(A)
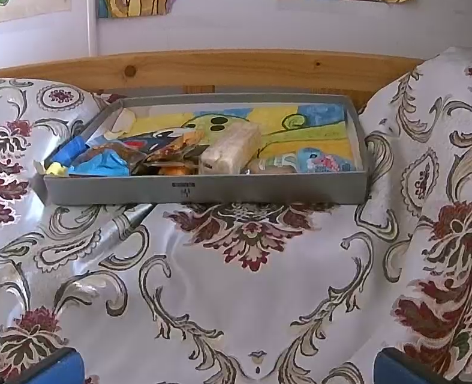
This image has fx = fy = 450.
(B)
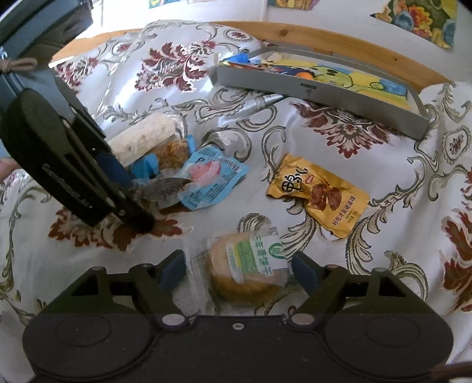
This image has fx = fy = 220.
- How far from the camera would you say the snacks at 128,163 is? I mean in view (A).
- 50.1 cm
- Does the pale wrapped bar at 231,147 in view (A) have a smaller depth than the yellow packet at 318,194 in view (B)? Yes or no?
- no
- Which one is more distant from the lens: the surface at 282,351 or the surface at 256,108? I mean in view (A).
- the surface at 256,108
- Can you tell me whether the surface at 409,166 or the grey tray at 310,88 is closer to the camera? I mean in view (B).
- the surface at 409,166
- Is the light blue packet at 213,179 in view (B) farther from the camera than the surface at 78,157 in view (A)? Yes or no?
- no
